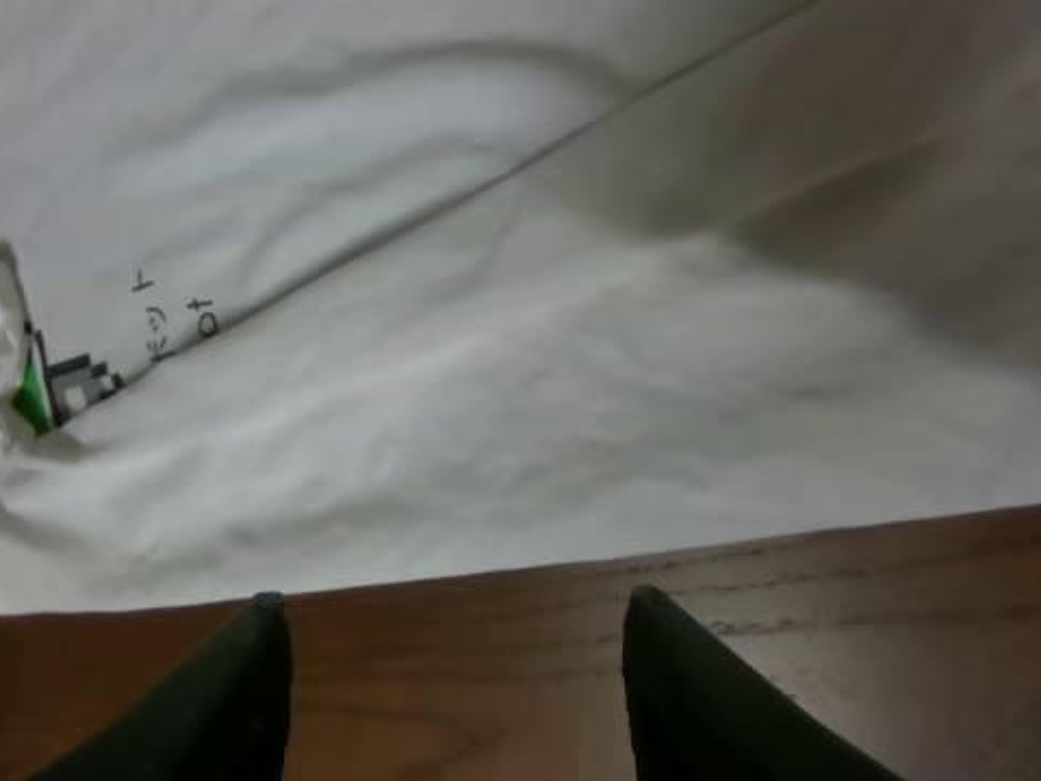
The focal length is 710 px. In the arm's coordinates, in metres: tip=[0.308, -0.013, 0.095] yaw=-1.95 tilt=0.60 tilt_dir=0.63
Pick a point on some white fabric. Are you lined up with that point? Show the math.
White fabric: at (666, 272)
Spot straight below the gripper: (654, 478)
Gap right in the image ≈ 0.001 m
Gap up in the image ≈ 0.054 m
Image right, in the arm's axes = (cos(yaw), sin(yaw)) = (cos(-1.95), sin(-1.95)) = (-0.370, -0.929)
Image up, in the arm's axes = (-sin(yaw), cos(yaw)) = (0.929, -0.370)
Move = gap right · image right + gap up · image up = 0.001 · (-0.370, -0.929) + 0.054 · (0.929, -0.370) = (0.050, -0.021) m
Goal = tip + move = (0.308, -0.013) + (0.050, -0.021) = (0.358, -0.034) m
Length of the move = √(0.050² + (-0.021)²) = 0.054 m
Lined up (within 0.02 m)? 0.054 ≥ 0.02, so no
